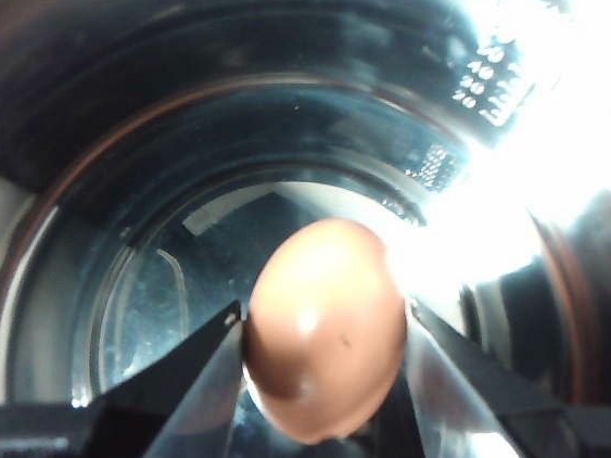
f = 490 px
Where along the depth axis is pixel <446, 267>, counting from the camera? About 18.2 cm.
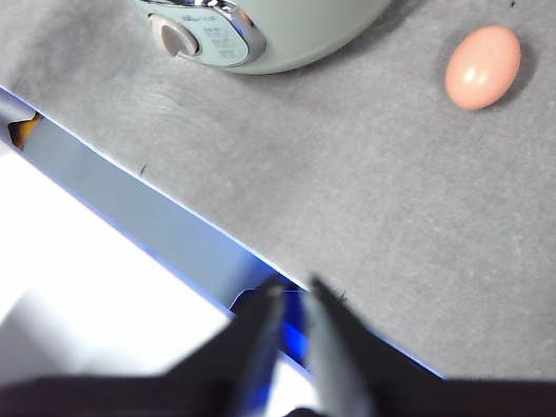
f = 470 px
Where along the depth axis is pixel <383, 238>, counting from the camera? About 33.1 cm.
